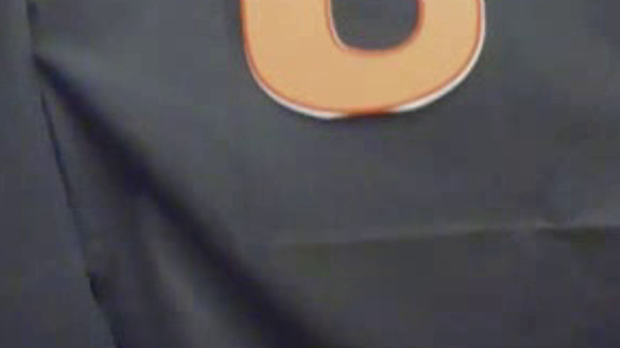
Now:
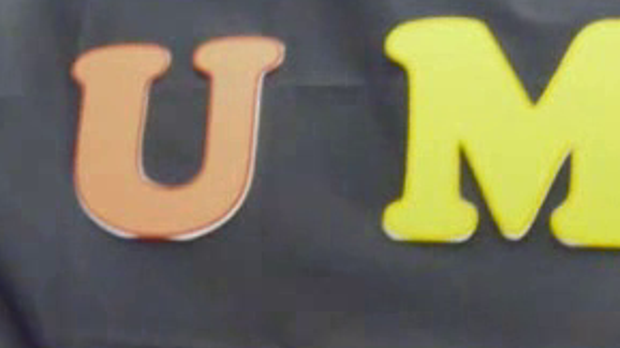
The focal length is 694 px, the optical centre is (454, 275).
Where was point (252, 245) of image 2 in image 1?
[493, 107]
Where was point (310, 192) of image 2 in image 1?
[557, 38]
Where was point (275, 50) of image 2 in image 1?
out of view
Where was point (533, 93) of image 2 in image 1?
out of view
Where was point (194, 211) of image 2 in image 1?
[417, 74]
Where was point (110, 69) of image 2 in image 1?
out of view
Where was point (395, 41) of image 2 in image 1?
out of view
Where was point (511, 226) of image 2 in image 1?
out of view
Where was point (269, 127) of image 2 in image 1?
out of view
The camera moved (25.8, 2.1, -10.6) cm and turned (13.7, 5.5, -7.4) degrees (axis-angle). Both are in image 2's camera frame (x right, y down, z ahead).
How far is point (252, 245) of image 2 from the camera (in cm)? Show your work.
Match in image 1: (493, 107)
Lens distortion: too large to triangulate
Depth ≈ 87.0 cm
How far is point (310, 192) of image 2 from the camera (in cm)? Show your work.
Match in image 1: (557, 38)
Lens distortion: too large to triangulate
Depth ≈ 86.2 cm
